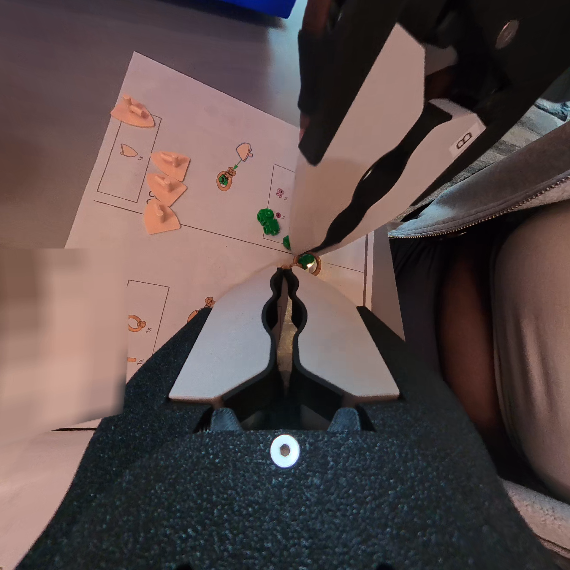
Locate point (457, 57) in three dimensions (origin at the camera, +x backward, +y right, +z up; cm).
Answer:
(-8.6, 6.2, 8.2)

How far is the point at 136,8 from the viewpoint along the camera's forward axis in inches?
5.55

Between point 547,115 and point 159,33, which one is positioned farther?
point 547,115

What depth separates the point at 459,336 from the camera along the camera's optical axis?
0.236 m

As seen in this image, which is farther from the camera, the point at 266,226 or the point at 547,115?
the point at 547,115

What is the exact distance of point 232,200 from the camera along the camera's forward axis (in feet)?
0.471

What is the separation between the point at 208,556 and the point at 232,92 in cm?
20.8

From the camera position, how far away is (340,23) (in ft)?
0.200

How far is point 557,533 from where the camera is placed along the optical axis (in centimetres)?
15.1

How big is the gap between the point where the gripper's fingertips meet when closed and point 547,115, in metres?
3.424

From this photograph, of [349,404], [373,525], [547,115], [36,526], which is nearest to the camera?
[373,525]

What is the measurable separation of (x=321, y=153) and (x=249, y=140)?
9.3 centimetres

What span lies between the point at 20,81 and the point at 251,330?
16.1cm

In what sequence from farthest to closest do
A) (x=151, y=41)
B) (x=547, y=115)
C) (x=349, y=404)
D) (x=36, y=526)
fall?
(x=547, y=115) → (x=151, y=41) → (x=36, y=526) → (x=349, y=404)

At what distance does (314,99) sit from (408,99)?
0.104ft

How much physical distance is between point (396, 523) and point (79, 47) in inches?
8.81

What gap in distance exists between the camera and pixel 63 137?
115mm

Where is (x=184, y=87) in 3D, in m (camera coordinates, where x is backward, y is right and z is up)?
(-0.144, -0.060, 0.119)

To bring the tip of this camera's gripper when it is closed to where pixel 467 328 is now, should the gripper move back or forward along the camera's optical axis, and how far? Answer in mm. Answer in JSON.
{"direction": "forward", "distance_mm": 88}

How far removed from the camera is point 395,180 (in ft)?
0.348

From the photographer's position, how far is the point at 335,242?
12.7 cm

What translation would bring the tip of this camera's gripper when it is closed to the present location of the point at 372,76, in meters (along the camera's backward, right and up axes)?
(0.074, 0.025, 0.052)

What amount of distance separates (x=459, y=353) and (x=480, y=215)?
0.429ft

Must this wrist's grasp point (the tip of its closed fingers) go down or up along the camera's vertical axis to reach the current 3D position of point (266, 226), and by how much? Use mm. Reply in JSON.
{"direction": "up", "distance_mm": 27}

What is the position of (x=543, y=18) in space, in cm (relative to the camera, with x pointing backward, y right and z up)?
(-7.0, 7.5, 7.8)

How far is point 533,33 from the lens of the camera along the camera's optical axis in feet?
0.236

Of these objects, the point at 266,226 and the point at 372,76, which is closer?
the point at 372,76
